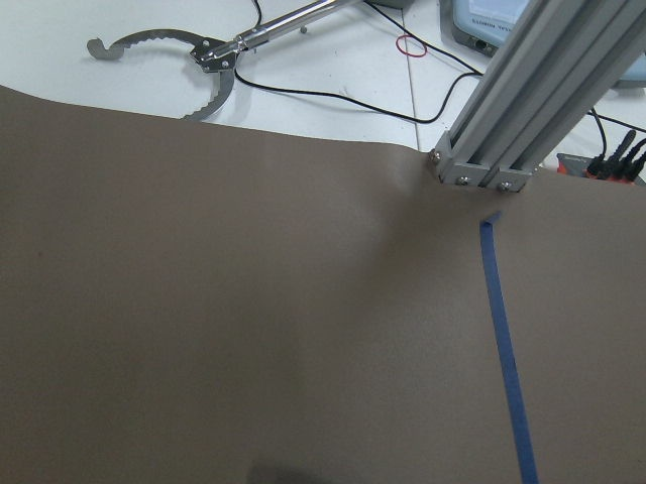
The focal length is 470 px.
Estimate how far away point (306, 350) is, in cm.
26.7
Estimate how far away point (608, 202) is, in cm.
37.5
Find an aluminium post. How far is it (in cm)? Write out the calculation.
Position in the image: (504, 131)
Opposite edges: (492, 58), (582, 116)
Apparent size = √((582 - 492)² + (116 - 58)²) = 107 px
Physical size ≈ 6.7 cm
Distance from the camera = focal length · physical size / apparent size = 470 · 6.7 / 107 = 29.4 cm
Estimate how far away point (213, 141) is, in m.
0.327
